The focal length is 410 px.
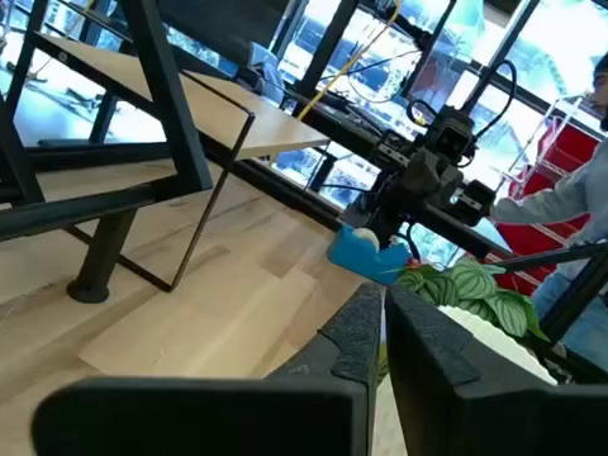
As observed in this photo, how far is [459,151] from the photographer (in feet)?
1.864

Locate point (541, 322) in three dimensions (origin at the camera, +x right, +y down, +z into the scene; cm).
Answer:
(45.0, 17.9, 73.0)

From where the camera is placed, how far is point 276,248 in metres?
0.550

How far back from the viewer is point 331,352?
6.8 centimetres

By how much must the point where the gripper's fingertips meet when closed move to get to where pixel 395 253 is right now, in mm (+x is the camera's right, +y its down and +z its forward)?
(129, 22, 548)

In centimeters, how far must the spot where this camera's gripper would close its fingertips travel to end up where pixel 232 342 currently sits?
26.7

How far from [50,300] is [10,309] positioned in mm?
24

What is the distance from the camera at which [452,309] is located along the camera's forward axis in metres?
0.343

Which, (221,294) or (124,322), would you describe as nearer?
(124,322)

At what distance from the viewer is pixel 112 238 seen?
0.324 meters

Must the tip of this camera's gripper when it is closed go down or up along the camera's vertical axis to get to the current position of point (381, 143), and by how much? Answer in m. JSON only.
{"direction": "up", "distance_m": 0.145}

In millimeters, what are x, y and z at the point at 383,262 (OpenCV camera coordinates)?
(128, 56, 651)

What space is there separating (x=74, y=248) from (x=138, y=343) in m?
0.121

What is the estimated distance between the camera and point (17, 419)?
0.230 metres

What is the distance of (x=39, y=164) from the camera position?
464 millimetres

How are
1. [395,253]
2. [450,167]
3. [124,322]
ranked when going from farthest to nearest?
[395,253]
[450,167]
[124,322]

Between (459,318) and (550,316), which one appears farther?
(550,316)

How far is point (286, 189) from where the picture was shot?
799 mm

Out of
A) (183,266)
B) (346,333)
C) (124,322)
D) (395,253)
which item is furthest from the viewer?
(395,253)

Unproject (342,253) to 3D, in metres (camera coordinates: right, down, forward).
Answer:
(0.063, 0.042, 0.653)

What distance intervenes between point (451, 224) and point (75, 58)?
21.05 inches

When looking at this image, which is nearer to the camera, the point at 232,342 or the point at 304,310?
the point at 232,342

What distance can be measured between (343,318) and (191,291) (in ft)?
1.083

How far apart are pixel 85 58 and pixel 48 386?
26.0cm

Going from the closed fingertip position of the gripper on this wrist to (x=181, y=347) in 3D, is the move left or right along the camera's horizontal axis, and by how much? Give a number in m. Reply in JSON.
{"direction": "left", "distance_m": 0.114}

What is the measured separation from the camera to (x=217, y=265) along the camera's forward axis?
0.449m

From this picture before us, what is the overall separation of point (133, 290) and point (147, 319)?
0.119 feet
